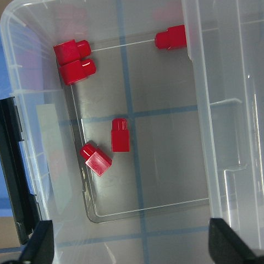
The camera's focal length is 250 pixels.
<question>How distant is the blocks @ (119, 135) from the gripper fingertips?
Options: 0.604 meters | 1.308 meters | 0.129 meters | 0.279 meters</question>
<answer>0.279 meters</answer>
